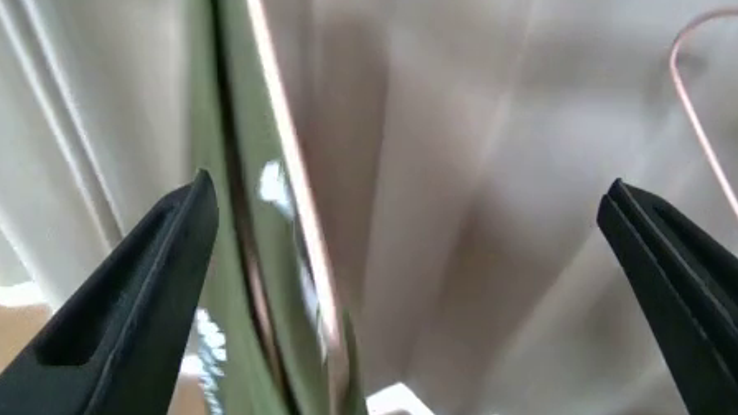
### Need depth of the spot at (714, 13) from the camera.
36.7 centimetres

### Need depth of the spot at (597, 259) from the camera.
59.2 centimetres

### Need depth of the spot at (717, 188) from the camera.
49.0 centimetres

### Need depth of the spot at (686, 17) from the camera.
37.0 centimetres

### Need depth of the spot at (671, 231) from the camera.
14.5 centimetres

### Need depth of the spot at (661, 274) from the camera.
13.8 centimetres

